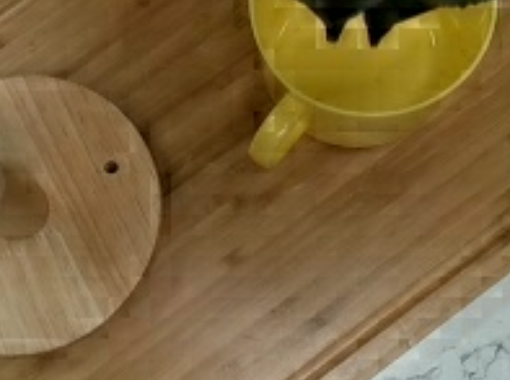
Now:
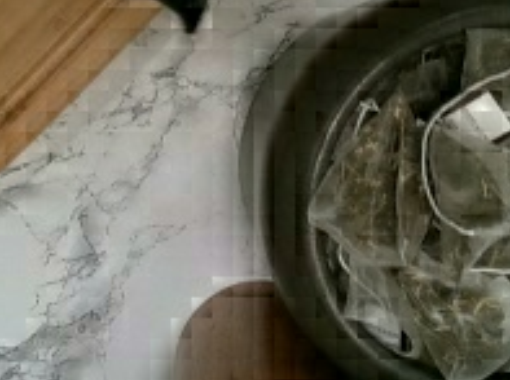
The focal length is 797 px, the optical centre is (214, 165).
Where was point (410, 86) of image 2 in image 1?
out of view
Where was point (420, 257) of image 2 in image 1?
out of view
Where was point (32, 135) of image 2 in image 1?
out of view
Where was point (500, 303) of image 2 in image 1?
out of view
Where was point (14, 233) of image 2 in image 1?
out of view
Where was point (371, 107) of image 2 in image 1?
out of view
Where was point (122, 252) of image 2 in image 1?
out of view
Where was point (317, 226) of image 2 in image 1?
out of view
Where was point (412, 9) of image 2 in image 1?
out of view
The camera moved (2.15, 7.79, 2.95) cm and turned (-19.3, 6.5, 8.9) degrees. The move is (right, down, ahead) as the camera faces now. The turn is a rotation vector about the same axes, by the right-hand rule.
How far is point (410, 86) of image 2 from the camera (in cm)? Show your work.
Same point in image 1: out of view, so can't triangulate
Depth by eye: about 27.3 cm
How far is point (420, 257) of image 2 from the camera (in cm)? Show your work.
Same point in image 1: out of view, so can't triangulate
Depth by eye: about 27.6 cm
